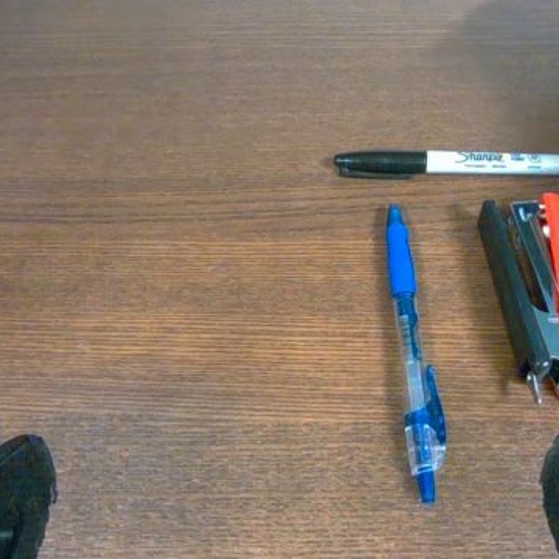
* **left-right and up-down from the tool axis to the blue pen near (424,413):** 4.9 cm to the right, 6.4 cm down
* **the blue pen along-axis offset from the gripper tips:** 8.6 cm
